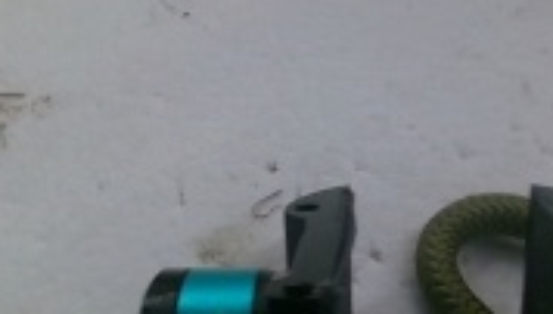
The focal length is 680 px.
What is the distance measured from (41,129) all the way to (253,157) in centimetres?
3.9

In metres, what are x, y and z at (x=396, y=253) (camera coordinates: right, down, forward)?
(0.021, 0.017, 0.115)

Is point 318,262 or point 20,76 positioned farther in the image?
point 20,76

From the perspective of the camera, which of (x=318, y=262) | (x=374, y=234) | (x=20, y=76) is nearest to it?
(x=318, y=262)

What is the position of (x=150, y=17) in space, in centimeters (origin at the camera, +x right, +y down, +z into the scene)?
(-2.5, -2.8, 15.0)

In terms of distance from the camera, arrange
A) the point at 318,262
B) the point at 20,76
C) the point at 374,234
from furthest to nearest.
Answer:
the point at 20,76 > the point at 374,234 > the point at 318,262

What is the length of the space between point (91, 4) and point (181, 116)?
0.036 m

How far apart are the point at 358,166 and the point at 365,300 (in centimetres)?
2.7

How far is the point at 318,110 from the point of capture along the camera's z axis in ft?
0.440

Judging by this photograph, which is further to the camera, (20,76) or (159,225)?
(20,76)

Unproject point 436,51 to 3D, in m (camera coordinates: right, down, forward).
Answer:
(0.034, -0.022, 0.143)

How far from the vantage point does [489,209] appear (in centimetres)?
11.0

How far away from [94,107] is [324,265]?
0.243 feet

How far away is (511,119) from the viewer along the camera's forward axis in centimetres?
13.2

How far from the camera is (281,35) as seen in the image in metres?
0.146

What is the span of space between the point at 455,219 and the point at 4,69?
0.091 m

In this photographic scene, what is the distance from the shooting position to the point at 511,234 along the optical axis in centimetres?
10.8

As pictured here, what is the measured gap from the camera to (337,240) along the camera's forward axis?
84mm

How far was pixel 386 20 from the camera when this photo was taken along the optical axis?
148 millimetres

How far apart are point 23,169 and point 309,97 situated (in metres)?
0.053

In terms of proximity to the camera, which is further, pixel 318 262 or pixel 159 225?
pixel 159 225

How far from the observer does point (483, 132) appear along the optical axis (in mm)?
130

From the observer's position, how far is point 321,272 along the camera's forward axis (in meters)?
0.075
